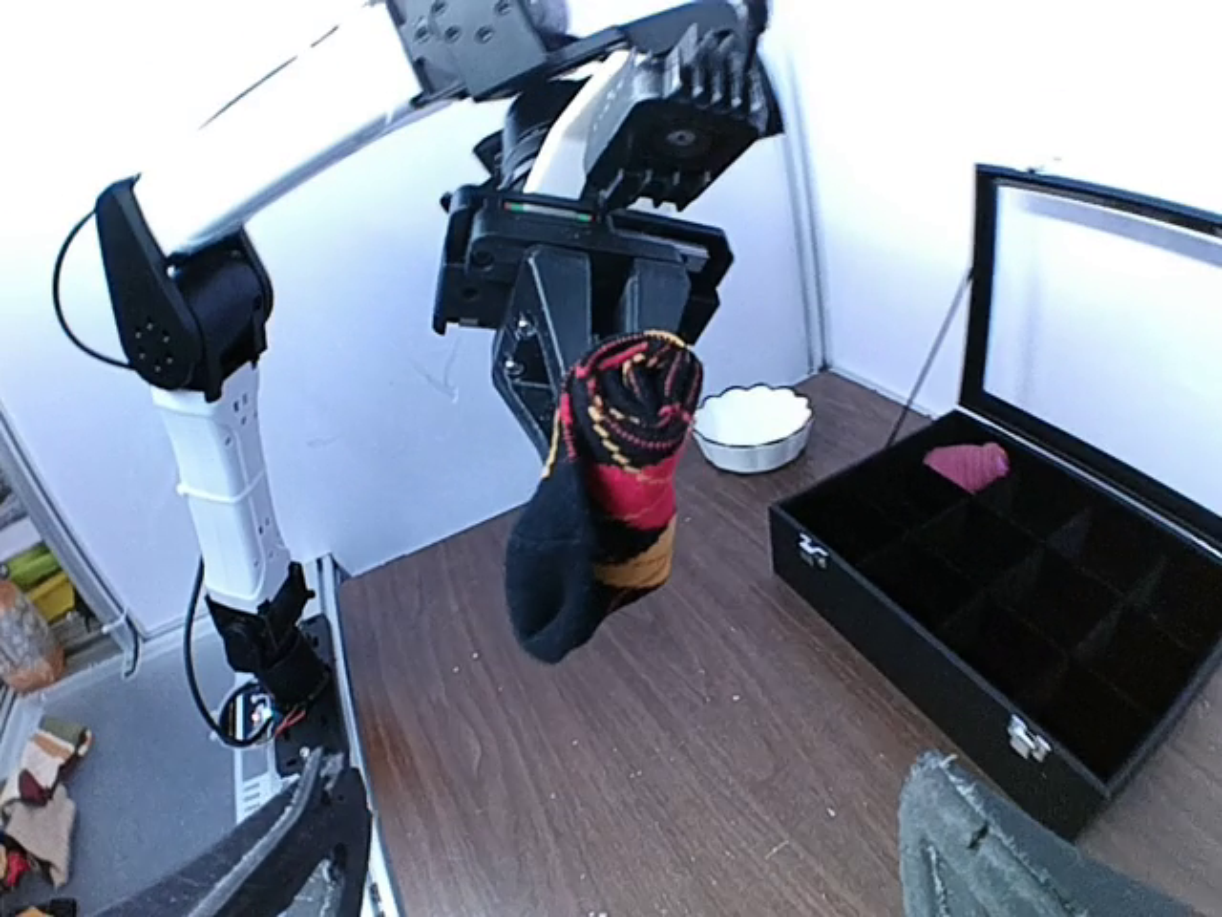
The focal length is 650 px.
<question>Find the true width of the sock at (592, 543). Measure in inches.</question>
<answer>1.3 inches</answer>
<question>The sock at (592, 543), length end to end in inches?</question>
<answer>3.1 inches</answer>
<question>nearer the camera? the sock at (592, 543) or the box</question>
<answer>the sock</answer>
